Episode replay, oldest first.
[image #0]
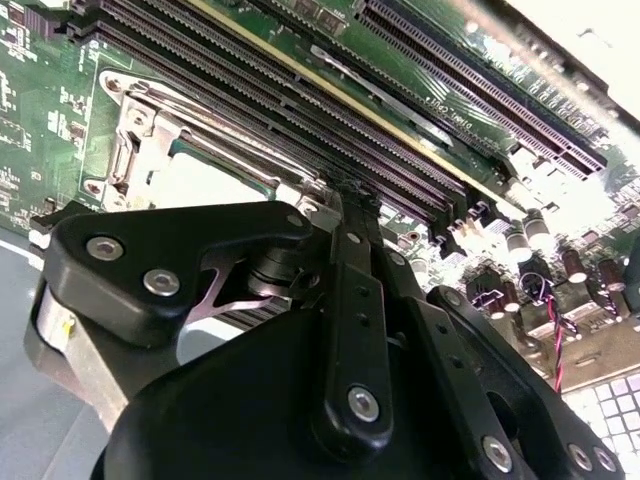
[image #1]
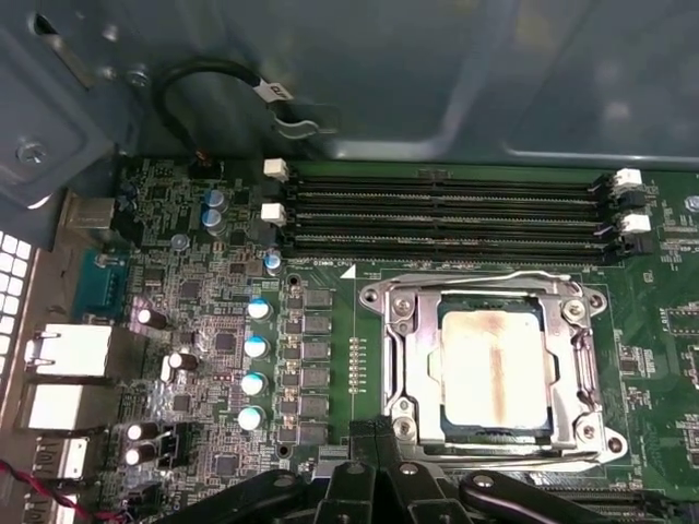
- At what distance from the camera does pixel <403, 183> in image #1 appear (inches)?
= 7.6
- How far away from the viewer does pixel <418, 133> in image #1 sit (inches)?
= 7.2
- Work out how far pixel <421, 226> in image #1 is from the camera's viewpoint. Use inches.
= 7.3
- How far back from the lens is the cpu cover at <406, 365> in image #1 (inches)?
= 6.6
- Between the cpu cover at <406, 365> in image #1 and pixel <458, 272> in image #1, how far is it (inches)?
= 1.8
